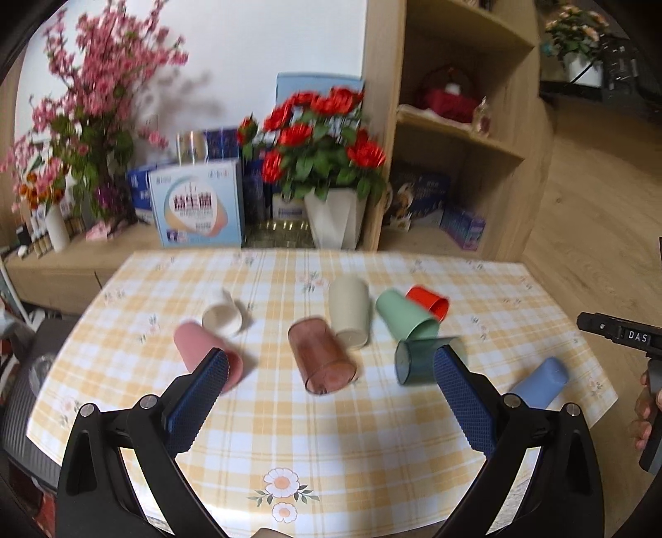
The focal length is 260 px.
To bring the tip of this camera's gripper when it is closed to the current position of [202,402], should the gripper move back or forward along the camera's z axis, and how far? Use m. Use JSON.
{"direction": "back", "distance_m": 0.052}

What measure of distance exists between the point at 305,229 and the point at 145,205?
0.665m

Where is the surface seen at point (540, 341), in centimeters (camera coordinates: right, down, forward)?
(47.3, 14.9, 41.1)

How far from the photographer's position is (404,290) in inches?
21.16

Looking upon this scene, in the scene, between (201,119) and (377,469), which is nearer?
(377,469)

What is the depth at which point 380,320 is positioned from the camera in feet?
1.487

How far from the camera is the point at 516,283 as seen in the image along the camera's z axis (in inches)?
23.59

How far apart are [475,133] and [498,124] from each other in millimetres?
258

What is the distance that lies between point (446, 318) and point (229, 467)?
45.6 centimetres

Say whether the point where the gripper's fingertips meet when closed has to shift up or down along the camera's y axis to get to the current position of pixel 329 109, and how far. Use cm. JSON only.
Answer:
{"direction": "up", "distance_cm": 34.3}

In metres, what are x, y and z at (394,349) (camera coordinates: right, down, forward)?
(0.108, 0.123, 0.399)

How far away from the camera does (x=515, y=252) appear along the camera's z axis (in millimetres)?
691

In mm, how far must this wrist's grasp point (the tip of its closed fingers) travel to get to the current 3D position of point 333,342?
202

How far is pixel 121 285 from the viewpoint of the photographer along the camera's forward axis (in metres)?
0.467

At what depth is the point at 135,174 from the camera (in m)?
0.713

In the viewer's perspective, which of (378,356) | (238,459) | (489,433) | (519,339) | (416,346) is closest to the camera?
(489,433)

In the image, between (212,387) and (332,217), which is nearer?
(212,387)

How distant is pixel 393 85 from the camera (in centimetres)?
42.3

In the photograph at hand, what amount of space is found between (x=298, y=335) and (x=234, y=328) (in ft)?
0.420

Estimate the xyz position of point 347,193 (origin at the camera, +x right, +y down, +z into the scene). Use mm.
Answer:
(42, -187, 566)

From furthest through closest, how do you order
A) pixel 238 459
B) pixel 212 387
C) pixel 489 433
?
pixel 238 459
pixel 212 387
pixel 489 433

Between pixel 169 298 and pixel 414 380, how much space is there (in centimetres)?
47.7

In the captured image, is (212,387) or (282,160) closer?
(212,387)

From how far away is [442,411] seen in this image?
30.0 centimetres

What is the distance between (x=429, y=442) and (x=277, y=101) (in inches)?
36.32

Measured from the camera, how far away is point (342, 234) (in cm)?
65.1

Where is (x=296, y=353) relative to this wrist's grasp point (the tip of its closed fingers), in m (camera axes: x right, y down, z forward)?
(-0.044, 0.070, 0.199)
